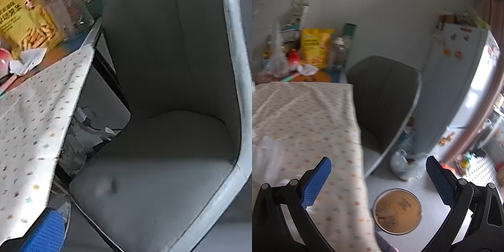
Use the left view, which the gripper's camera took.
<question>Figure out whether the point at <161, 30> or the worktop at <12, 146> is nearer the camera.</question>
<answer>worktop at <12, 146></answer>
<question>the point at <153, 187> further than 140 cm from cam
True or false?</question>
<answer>False.</answer>
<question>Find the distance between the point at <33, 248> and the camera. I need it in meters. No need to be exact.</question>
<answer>0.09</answer>
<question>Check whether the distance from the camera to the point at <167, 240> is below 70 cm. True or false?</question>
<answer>True.</answer>
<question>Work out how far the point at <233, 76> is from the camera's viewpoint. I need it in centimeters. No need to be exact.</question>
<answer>49</answer>
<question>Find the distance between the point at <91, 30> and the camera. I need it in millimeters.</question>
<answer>806</answer>
